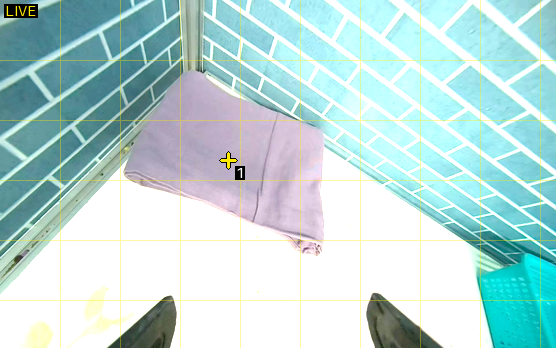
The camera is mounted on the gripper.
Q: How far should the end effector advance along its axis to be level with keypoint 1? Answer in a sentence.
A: It's 26.9 cm.
